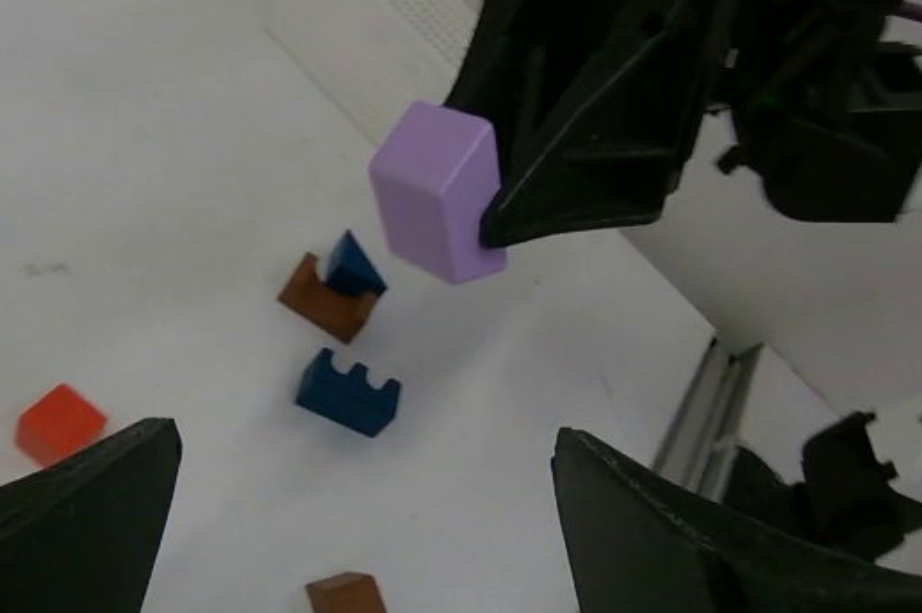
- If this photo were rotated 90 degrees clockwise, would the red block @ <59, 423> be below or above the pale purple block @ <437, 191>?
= above
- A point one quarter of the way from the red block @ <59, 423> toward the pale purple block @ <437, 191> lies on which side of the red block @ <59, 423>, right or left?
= right
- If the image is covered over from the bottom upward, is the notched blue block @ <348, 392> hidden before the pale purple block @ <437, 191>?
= yes
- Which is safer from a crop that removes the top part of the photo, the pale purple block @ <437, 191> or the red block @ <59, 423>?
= the red block
